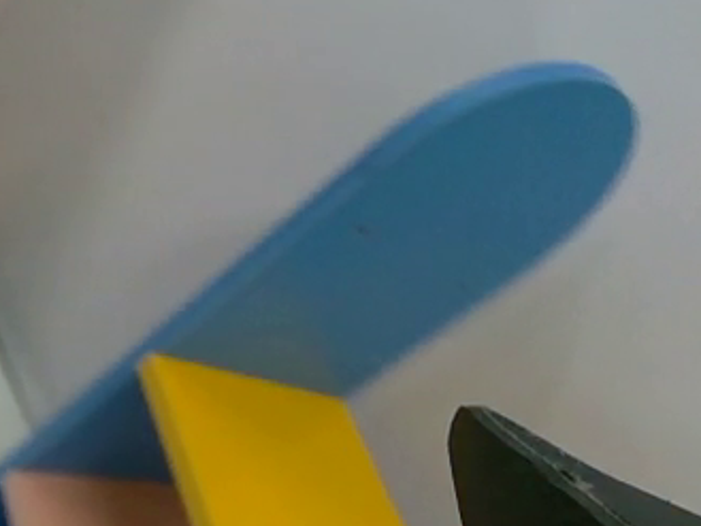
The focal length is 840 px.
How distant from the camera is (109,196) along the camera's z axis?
73.8 cm

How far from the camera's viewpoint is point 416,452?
602 millimetres

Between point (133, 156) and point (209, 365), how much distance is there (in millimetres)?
312

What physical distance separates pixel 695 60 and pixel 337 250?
0.889 feet

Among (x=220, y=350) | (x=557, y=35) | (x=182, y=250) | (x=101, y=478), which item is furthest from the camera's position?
(x=182, y=250)

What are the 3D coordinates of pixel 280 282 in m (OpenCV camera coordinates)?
(-0.038, 0.011, 0.446)

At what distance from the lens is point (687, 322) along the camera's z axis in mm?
543

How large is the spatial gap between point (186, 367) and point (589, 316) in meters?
0.266

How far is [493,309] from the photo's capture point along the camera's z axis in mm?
591

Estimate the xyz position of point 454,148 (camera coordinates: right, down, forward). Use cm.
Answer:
(4.8, -5.4, 41.5)

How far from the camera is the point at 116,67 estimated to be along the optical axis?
74.9cm

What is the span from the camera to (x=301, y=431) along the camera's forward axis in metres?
0.526

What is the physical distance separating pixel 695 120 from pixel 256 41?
1.086ft

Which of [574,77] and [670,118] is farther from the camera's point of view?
[670,118]

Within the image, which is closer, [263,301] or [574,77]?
[574,77]

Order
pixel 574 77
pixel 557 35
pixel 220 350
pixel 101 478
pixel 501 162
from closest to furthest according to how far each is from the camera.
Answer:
pixel 574 77
pixel 501 162
pixel 220 350
pixel 101 478
pixel 557 35

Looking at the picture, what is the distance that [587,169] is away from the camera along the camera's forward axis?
488 mm

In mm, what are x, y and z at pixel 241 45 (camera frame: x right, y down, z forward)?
(-91, -178, 694)

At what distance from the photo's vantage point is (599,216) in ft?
1.869

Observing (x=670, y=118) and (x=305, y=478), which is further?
(x=670, y=118)

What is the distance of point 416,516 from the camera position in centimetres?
59.7

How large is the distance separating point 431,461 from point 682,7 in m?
0.335

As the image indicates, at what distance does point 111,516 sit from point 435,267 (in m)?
0.265
